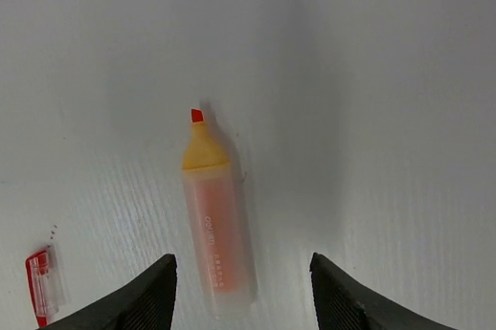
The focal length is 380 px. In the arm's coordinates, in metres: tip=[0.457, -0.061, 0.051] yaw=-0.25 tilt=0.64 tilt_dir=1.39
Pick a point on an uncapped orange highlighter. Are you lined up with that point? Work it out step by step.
Uncapped orange highlighter: pixel (218, 234)
Spot straight below the gripper: (247, 234)
Offset right in the picture ≈ -0.014 m
Offset up in the picture ≈ 0.001 m
Picture right, in the arm's axes = (cos(yaw), sin(yaw)) = (cos(-0.25), sin(-0.25)) = (0.969, -0.247)
Picture up, in the arm's axes = (-sin(yaw), cos(yaw)) = (0.247, 0.969)
Move = offset right × picture right + offset up × picture up = -0.014 × (0.969, -0.247) + 0.001 × (0.247, 0.969) = (-0.013, 0.004) m
Goal = tip + move = (0.457, -0.061) + (-0.013, 0.004) = (0.444, -0.057) m
Length of the move = √((-0.013)² + 0.004²) = 0.014 m
Lined up (within 0.02 m)? 0.014 < 0.02, so yes
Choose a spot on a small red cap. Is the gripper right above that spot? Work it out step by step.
Small red cap: pixel (41, 286)
Spot straight below the gripper: (247, 234)
Offset right in the picture ≈ -0.112 m
Offset up in the picture ≈ -0.031 m
Picture right, in the arm's axes = (cos(yaw), sin(yaw)) = (cos(-0.25), sin(-0.25)) = (0.969, -0.247)
Picture up, in the arm's axes = (-sin(yaw), cos(yaw)) = (0.247, 0.969)
Move = offset right × picture right + offset up × picture up = -0.112 × (0.969, -0.247) + (-0.031) × (0.247, 0.969) = (-0.116, -0.002) m
Goal = tip + move = (0.457, -0.061) + (-0.116, -0.002) = (0.341, -0.063) m
Length of the move = √((-0.116)² + (-0.002)²) = 0.116 m
Lined up (within 0.02 m)? 0.116 ≥ 0.02, so no
